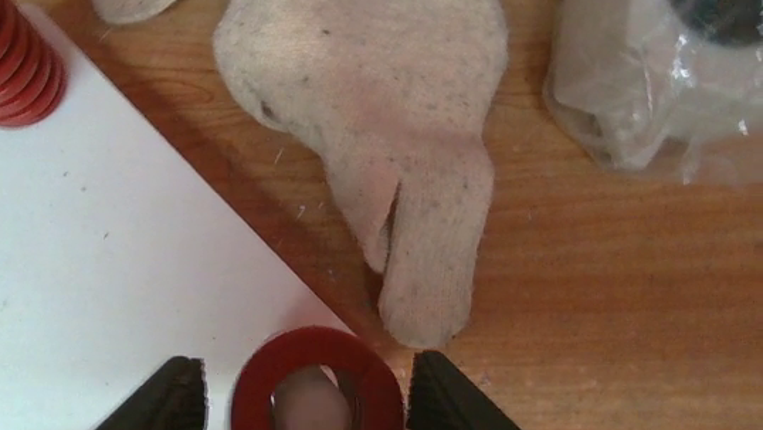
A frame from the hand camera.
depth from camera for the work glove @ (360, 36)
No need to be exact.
16 centimeters
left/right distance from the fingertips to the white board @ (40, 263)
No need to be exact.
Left 8 centimeters
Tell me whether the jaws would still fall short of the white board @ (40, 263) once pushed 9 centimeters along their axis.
No
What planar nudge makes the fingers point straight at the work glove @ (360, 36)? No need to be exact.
Right 1 centimeter, up 4 centimeters
